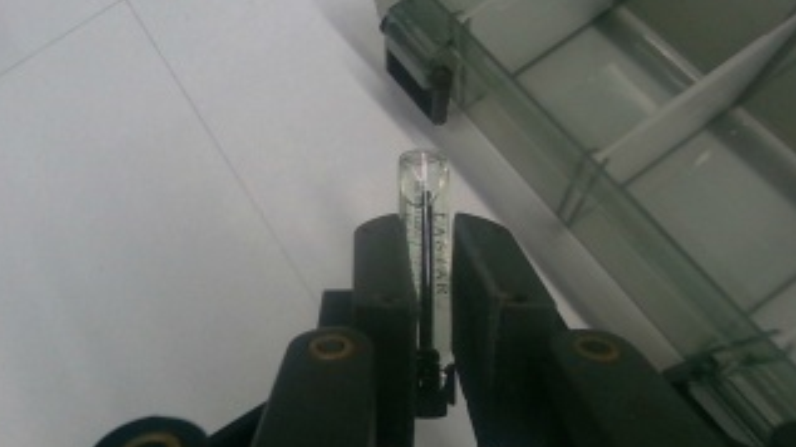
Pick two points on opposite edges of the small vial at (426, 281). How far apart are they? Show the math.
Physical span: about 3.4 cm
Endpoints: (423, 151), (429, 357)
Apparent span = sqrt((429 - 423)^2 + (357 - 151)^2) = 206 px
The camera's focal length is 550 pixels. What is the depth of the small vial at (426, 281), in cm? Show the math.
Distance from the camera = focal length * physical span / apparent span = 550 * 3.4 / 206 = 9.1 cm
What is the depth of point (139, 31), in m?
0.202
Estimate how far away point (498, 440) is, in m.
0.076
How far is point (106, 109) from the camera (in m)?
0.192
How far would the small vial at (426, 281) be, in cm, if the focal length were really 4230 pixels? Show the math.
Distance from the camera = focal length * physical span / apparent span = 4230 * 3.4 / 206 = 69.8 cm
